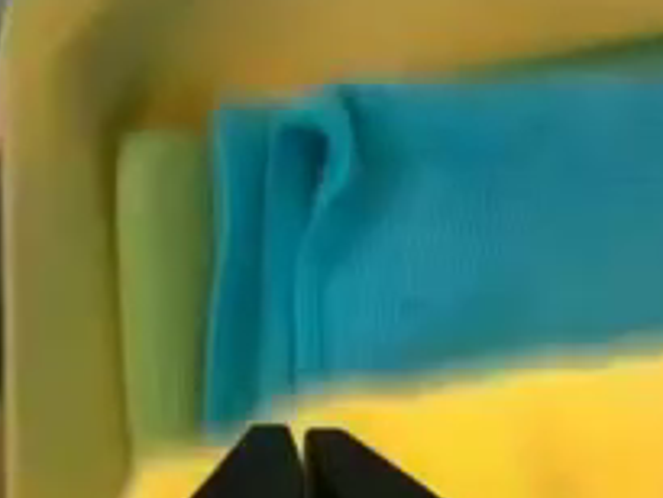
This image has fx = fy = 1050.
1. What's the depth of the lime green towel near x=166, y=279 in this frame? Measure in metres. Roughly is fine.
0.21
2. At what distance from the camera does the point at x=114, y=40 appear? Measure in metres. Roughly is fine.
0.22
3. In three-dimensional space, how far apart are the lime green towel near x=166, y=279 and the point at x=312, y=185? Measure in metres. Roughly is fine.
0.04
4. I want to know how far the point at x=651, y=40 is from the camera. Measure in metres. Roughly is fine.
0.23
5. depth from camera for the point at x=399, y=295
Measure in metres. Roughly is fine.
0.20
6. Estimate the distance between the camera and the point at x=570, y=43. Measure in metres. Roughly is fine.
0.23
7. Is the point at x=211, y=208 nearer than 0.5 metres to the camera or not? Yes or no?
Yes
